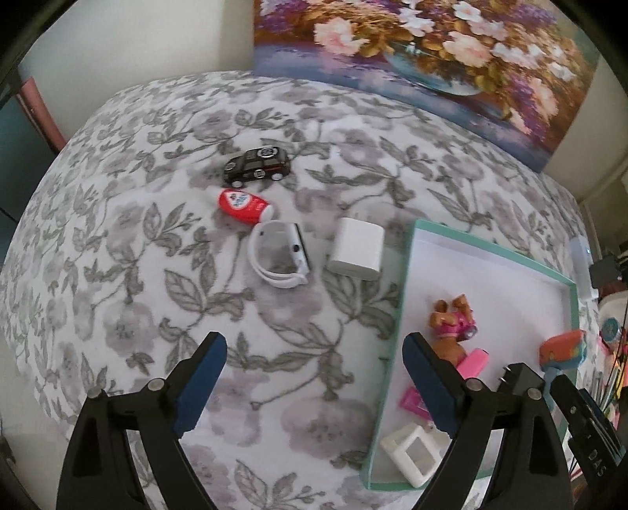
1. Is there a red bottle in this image? Yes or no?
yes
2. Point to the black toy car, then give the depth in m.
(257, 163), 0.222 m
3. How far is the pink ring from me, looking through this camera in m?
I can't spot any pink ring.
4. Tell me the distance from the viewpoint to the spot at pixel (360, 365). In m, please.
Roughly 0.182 m from the viewpoint.
5. Where in the image do you see the white smartwatch, and how far from the camera (in m)?
(276, 255), 0.212 m
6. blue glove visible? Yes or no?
no
